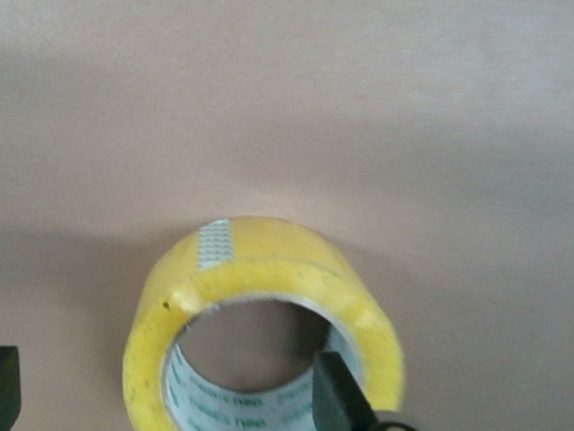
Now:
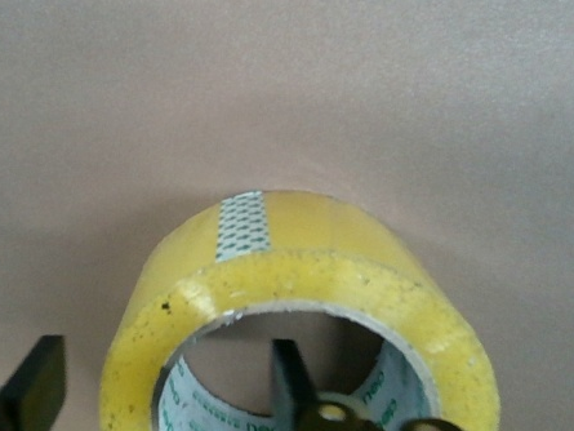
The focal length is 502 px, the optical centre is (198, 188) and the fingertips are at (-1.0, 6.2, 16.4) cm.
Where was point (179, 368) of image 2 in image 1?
[177, 357]
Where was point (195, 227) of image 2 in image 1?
[181, 248]
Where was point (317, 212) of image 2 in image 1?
[268, 230]
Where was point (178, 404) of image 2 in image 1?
[179, 383]
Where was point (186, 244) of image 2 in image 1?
[176, 260]
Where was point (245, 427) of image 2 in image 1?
[233, 401]
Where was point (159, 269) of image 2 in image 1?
[158, 279]
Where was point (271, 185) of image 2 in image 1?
[235, 213]
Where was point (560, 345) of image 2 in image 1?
[457, 314]
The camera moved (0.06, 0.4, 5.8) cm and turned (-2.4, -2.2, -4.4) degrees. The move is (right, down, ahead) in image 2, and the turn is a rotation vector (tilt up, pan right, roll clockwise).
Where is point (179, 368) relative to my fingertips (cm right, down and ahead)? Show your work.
Same point in image 1: (177, 357)
Lens distortion: small
Without the rotation = (177, 357) rotated by (2.4, 2.2, 4.4) degrees = (185, 332)
Disparity in y = 332 - 368 = -36 px
Pixels from centre = 332 - 188 = 144 px
Depth = (focal length · move down - pixels from centre · move ahead) / disparity = (502 · 0.4 - 144 · 5.8) / (-36) = (200.8 - 835.2) / (-36) = -634.4 / (-36) = 17.6 cm
Right of the camera = (x - centre x) · depth / focal length = (179 - 198) · 17.6 / 502 = -0.7 cm
Down from the camera = (y - centre y) · depth / focal length = (368 - 188) · 17.6 / 502 = 6.3 cm
From the fingertips = (right, down, depth) - fingertips = (-0.7, 6.3, 17.6) - (-1.0, 6.2, 16.4) = (0.3, 0.1, 1.2) cm
Between the fingers? maybe
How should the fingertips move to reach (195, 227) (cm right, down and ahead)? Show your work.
Same point in image 1: (181, 248)
Lens distortion: small
Without the rotation = (181, 248) rotated by (2.4, 2.2, 4.4) degrees = (197, 226)
Disparity in x = 197 - 195 = 2 px, too small to triangulate
Depth ≈ 15.8 cm
Right of the camera = (x - centre x) · depth / focal length = (195 - 198) · 15.8 / 502 = -0.1 cm
Down from the camera = (y - centre y) · depth / focal length = (227 - 188) · 15.8 / 502 = 1.2 cm
From the fingertips = (right, down, depth) - fingertips = (-0.1, 1.2, 15.8) - (-1.0, 6.2, 16.4) = (0.9, -5.0, -0.6) cm
Between the fingers? no
